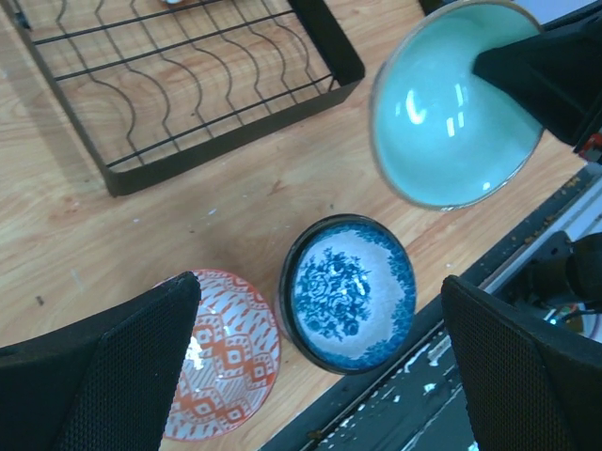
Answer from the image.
The point at (387, 405) is at a depth of 42 cm.
The vector from the point at (594, 171) to the point at (554, 403) has a length of 75 cm.
Between the point at (586, 62) and the point at (594, 171), the object deeper in the scene is the point at (594, 171).
Of the point at (394, 384) and the point at (554, 403), the camera is farther from the point at (394, 384).
The point at (530, 422) appears at a camera distance of 8 cm.
The distance between the lens and the point at (599, 246) is 42 cm.
